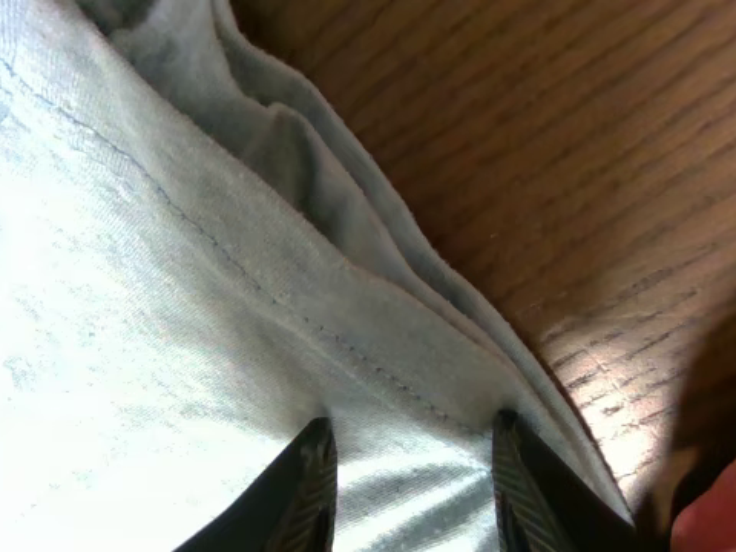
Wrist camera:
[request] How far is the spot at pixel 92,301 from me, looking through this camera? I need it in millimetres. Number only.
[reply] 98
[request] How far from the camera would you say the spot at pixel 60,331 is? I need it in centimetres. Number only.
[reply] 10.2
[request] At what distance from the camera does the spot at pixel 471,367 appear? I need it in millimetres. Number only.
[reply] 87
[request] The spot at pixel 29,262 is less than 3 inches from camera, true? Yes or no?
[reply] no
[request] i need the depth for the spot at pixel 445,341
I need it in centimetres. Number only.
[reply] 8.6
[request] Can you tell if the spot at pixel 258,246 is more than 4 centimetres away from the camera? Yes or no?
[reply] yes
